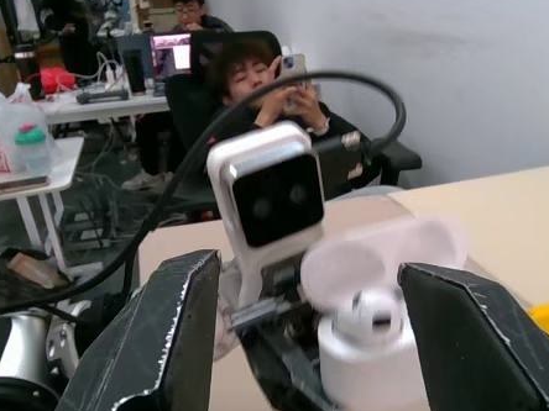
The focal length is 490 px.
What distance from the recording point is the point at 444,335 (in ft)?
0.260

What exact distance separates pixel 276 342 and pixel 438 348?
0.457 feet

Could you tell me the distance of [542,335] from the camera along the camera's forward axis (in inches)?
2.54

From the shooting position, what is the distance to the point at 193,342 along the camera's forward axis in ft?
0.226

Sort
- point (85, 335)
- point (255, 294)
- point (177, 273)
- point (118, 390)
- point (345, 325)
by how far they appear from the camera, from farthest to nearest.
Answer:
point (85, 335)
point (255, 294)
point (345, 325)
point (177, 273)
point (118, 390)

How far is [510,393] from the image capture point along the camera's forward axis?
61 mm

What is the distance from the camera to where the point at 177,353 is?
0.062 m

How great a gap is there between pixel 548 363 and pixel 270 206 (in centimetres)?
15.6

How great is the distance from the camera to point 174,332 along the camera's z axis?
64 millimetres

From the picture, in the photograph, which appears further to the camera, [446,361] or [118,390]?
[446,361]

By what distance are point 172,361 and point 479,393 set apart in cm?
4.3

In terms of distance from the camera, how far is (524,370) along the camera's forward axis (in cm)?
5.9

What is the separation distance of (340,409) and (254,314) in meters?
0.060

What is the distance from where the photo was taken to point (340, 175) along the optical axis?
0.795ft

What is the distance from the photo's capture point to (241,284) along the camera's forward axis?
0.229 metres

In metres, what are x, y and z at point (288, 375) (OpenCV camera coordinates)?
(0.006, 0.070, 0.197)

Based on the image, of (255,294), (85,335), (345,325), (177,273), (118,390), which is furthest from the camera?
(85,335)

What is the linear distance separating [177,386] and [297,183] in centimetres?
15.6

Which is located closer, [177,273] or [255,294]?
[177,273]

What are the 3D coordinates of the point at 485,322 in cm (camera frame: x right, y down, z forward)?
(3.0, 1.6, 6.7)

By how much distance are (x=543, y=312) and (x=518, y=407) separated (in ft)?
1.107

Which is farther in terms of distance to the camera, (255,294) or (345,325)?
(255,294)

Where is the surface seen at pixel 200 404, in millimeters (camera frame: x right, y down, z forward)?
(-11, 30, 71)
